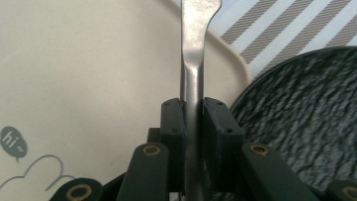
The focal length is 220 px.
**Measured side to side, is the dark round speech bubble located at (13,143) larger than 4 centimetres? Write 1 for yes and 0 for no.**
0

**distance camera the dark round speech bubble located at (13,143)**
It's about 18.0 centimetres away.

